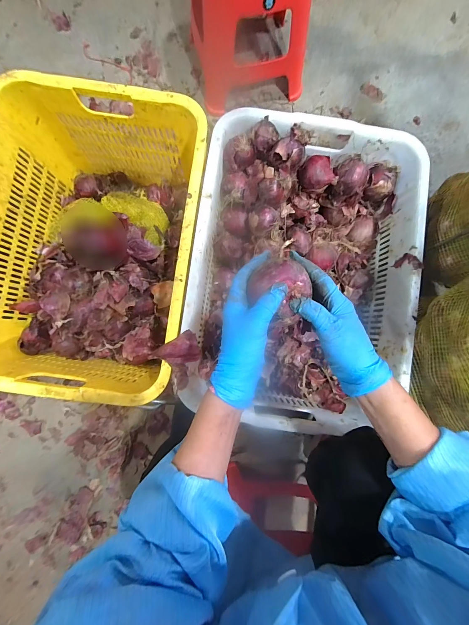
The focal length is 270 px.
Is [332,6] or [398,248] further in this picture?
[332,6]

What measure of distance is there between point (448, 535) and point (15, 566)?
1.057 metres

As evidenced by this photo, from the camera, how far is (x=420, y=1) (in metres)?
0.900

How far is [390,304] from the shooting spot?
57.9 cm

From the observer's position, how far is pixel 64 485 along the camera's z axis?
77.3cm

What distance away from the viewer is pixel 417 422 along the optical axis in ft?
0.966

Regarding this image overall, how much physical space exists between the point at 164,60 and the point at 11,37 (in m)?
0.502

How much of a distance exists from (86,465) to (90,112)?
88.5 centimetres

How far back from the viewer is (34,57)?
2.812ft

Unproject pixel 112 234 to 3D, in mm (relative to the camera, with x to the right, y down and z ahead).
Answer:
(-300, -192, 667)

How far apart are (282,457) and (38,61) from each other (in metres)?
1.434

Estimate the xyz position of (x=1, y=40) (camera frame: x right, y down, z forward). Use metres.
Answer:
(-0.746, -0.871, 0.868)

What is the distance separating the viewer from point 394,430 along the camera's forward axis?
0.305m

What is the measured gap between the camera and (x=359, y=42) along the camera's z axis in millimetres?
877

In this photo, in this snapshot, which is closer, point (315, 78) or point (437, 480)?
point (437, 480)

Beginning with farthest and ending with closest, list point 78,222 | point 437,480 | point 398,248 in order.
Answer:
point 78,222
point 398,248
point 437,480

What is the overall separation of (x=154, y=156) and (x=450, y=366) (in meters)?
0.798

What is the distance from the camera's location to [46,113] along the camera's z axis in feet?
2.016

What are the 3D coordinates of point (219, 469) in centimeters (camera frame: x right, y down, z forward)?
(-1.6, 17.0, 29.5)

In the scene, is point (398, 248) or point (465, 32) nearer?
point (398, 248)

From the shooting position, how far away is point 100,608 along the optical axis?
0.203 m

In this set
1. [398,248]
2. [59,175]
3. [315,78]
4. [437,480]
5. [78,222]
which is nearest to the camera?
[437,480]

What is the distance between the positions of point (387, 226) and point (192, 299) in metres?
0.484
